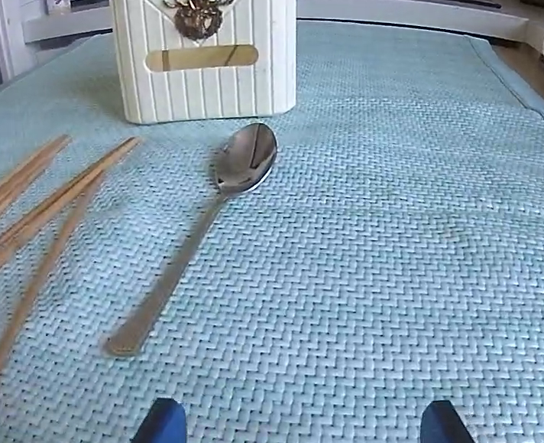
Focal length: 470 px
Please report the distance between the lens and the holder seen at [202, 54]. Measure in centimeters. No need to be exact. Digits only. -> 39
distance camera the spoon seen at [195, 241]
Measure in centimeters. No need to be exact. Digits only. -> 26
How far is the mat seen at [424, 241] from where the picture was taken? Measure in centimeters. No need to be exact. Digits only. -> 26
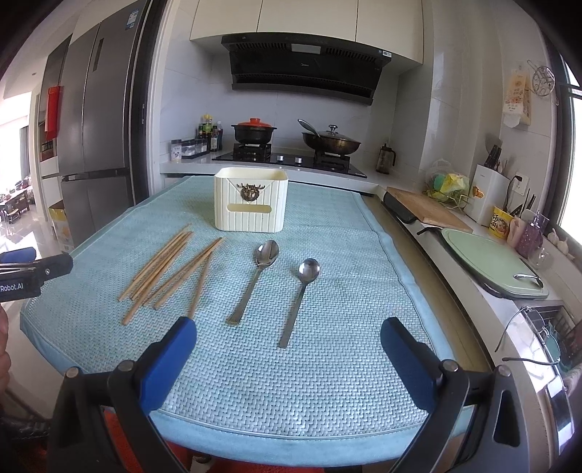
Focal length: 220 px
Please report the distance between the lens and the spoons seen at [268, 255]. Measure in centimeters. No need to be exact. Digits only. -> 41
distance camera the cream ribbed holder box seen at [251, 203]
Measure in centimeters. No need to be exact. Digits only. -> 48
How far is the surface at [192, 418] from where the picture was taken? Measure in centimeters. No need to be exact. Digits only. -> 16
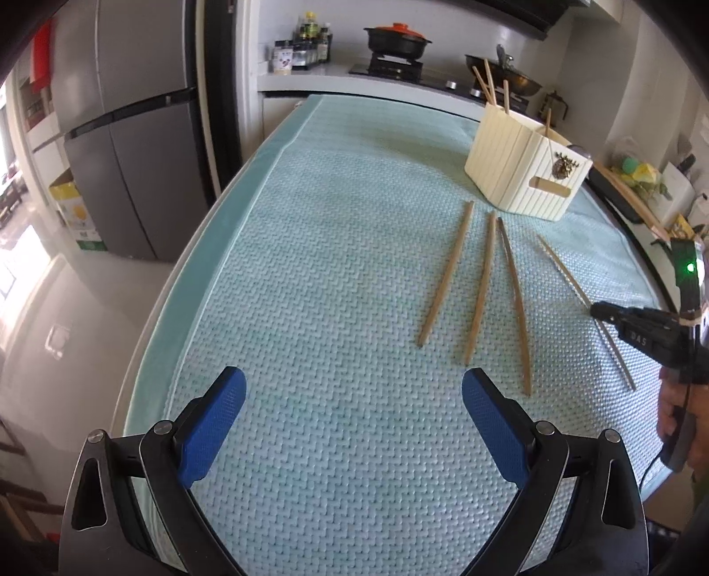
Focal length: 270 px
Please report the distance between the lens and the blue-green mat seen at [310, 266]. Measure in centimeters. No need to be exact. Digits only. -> 23
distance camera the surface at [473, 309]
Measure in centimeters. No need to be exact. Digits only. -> 22
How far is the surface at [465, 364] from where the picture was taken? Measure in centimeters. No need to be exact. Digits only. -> 19
